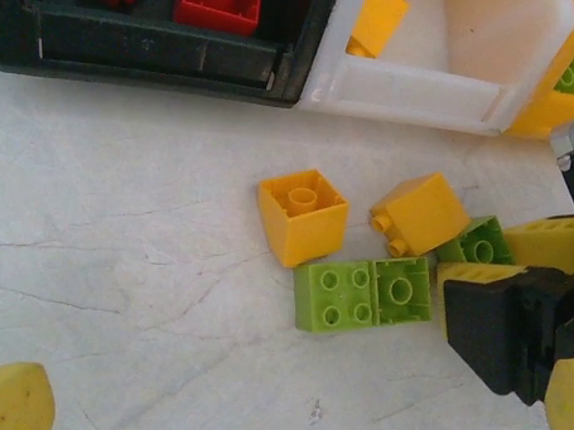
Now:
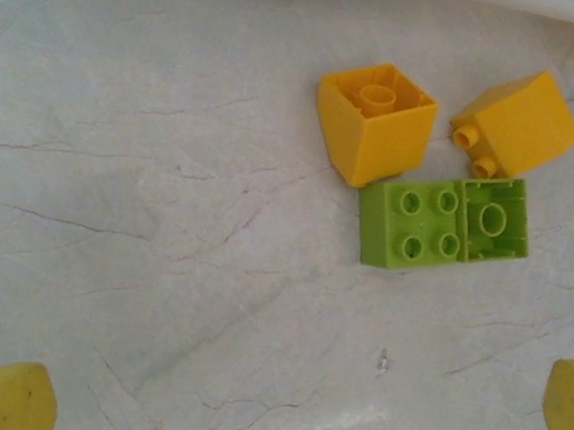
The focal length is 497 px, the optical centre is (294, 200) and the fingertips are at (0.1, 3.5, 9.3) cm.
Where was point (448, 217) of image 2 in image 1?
[362, 290]
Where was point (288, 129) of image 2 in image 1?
[234, 223]
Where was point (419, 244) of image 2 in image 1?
[337, 312]
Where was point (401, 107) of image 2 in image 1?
[319, 207]
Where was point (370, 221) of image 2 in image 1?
[301, 294]
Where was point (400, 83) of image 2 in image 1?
[321, 186]
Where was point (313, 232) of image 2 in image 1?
[255, 304]
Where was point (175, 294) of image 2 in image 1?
[143, 357]
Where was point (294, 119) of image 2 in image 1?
[239, 214]
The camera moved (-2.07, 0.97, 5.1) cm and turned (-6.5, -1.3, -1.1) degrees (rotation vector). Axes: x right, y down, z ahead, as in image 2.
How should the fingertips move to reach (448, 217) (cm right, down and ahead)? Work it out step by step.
In image 1: (362, 290)
Lens distortion: small
Corrected for the turn = (362, 290) rotated by (6.5, 1.3, 1.1) degrees = (371, 234)
Disparity in x = 371 − 448 = -77 px
Pixels from centre = 371 − 294 = 77 px
Depth = (focal length × move right − pixels from centre × move ahead) ÷ disparity = (497 × (-2.07) − 77 × 5.1) ÷ (-77) = (-1028.79 − 392.7) ÷ (-77) = -1421.49 ÷ (-77) = 18.5 cm
Right of the camera = (x − centre x) × depth ÷ focal length = (448 − 294) × 18.5 ÷ 497 = 5.7 cm
Down from the camera = (y − centre y) × depth ÷ focal length = (217 − 200) × 18.5 ÷ 497 = 0.6 cm
From the fingertips = (right, down, depth) − fingertips = (5.7, 0.6, 18.5) − (0.1, 3.5, 9.3) = (5.6, -2.9, 9.2) cm
Between the fingers? no
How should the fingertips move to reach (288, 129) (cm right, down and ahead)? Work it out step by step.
In image 1: (234, 223)
Lens distortion: small
Corrected for the turn = (234, 223) rotated by (6.5, 1.3, 1.1) degrees = (245, 166)
Disparity in x = 245 − 288 = -43 px
Pixels from centre = 245 − 294 = -49 px
Depth = (focal length × move right − pixels from centre × move ahead) ÷ disparity = (497 × (-2.07) − (-49) × 5.1) ÷ (-43) = (-1028.79 − (-249.9)) ÷ (-43) = -778.89 ÷ (-43) = 18.1 cm
Right of the camera = (x − centre x) × depth ÷ focal length = (288 − 294) × 18.1 ÷ 497 = -0.2 cm
Down from the camera = (y − centre y) × depth ÷ focal length = (129 − 200) × 18.1 ÷ 497 = -2.6 cm
From the fingertips = (right, down, depth) − fingertips = (-0.2, -2.6, 18.1) − (0.1, 3.5, 9.3) = (-0.3, -6.1, 8.8) cm
Between the fingers? no
